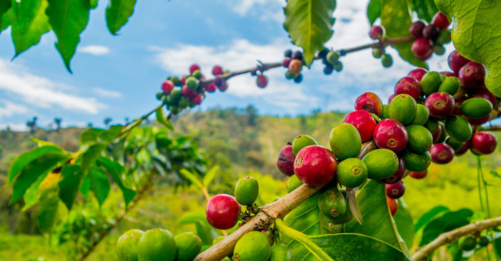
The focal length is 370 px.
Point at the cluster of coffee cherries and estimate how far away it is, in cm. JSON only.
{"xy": [190, 89], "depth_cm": 30.9}
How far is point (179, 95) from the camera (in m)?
0.321
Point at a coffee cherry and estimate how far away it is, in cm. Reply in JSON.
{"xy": [315, 165], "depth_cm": 12.6}
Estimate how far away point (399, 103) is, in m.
0.147
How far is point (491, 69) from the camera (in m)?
0.131
